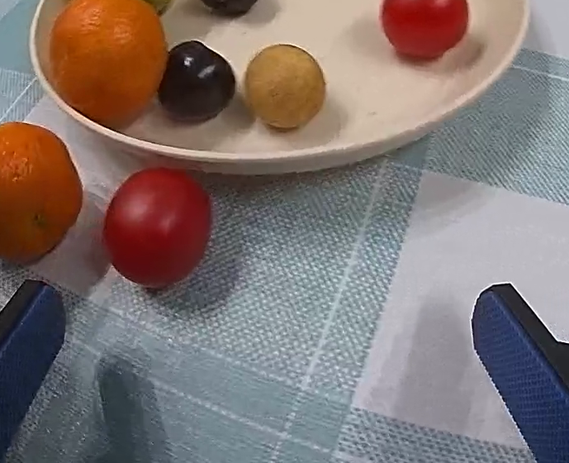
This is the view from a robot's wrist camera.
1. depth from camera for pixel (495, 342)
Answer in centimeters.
10.3 cm
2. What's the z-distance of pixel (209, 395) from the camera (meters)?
0.124 m
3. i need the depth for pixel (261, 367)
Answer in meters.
0.127 m
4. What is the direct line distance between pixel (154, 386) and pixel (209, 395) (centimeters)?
1.5 cm
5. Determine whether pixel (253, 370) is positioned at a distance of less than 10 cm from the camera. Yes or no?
No
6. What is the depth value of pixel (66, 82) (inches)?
5.3 in
